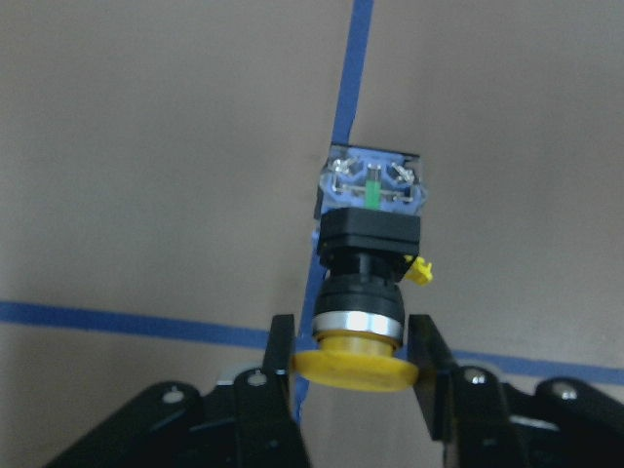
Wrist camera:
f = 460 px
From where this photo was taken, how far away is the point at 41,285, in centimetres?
It's about 20 cm away.
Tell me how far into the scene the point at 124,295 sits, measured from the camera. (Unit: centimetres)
I'd say 21 cm.
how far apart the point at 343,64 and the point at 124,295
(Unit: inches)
The distance is about 6 in.
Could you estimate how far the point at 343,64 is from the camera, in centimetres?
It's 23 cm away.
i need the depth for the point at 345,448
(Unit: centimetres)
Looks like 22 cm.
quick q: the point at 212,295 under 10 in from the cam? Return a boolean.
true
